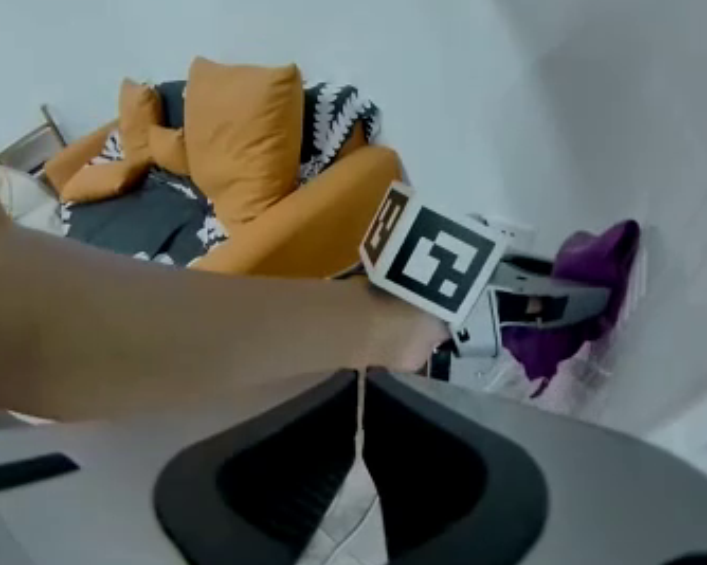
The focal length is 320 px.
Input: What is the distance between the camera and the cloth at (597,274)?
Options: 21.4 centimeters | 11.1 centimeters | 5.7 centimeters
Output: 21.4 centimeters
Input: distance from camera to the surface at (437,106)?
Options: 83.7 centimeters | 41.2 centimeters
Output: 41.2 centimeters
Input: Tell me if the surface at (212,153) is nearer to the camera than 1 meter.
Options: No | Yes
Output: Yes
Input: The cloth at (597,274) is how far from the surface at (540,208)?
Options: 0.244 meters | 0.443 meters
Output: 0.244 meters
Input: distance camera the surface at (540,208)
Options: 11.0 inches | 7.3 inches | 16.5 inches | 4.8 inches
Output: 16.5 inches
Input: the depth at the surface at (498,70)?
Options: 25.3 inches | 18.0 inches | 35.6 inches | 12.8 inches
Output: 12.8 inches
